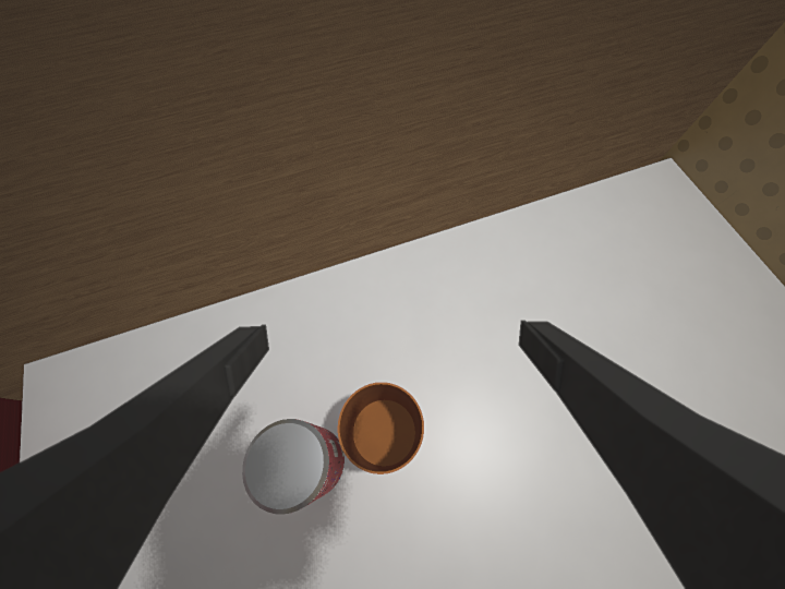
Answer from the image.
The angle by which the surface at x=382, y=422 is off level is 0 deg.
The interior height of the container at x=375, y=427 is 3.9 in.
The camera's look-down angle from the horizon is 66 deg.
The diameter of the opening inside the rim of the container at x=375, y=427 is 2.9 in.
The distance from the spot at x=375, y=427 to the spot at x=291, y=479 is 5.3 in.
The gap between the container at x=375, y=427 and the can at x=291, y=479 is 0.4 in.
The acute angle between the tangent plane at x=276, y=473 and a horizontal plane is 0 deg.
